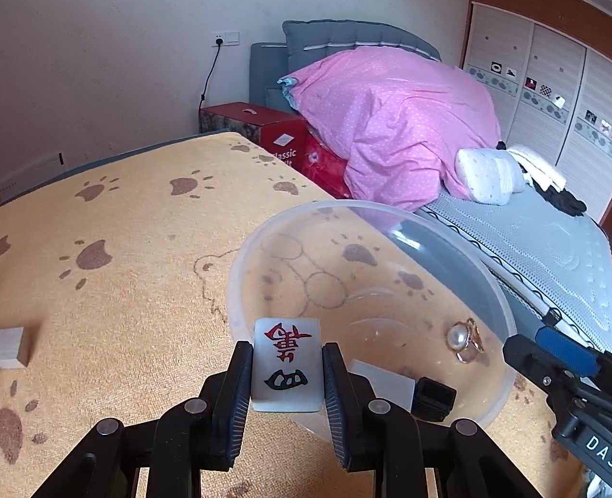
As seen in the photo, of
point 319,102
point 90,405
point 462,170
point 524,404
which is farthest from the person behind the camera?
point 319,102

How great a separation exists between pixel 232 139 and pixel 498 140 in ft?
6.620

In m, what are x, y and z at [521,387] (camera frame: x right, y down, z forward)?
(0.186, 0.110, 0.180)

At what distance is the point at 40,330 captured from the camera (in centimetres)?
15.5

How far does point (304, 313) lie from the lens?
0.214 meters

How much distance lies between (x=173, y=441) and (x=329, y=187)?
1327 millimetres

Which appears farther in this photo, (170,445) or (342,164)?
(342,164)

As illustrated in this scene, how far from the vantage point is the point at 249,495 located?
0.113 meters

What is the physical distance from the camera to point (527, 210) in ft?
3.884

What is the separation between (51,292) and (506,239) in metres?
1.258

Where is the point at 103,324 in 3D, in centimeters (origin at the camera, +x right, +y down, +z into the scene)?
(-14.9, 5.3, 17.5)

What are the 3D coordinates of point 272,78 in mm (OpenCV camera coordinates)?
(-167, -950, 1443)

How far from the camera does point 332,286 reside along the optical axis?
23.9cm

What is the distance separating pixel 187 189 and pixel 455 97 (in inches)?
55.73

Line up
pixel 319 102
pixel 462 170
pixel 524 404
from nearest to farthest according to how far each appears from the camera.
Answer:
pixel 524 404 → pixel 462 170 → pixel 319 102

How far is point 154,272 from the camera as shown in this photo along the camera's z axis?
222 mm

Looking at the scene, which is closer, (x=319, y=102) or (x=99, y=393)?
(x=99, y=393)

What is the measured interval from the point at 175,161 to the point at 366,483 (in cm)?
42.1

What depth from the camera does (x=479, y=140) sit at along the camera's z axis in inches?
48.70

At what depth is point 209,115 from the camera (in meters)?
1.291

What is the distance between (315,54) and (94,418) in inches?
68.28

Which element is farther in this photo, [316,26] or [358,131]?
[316,26]

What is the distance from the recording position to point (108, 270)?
214mm
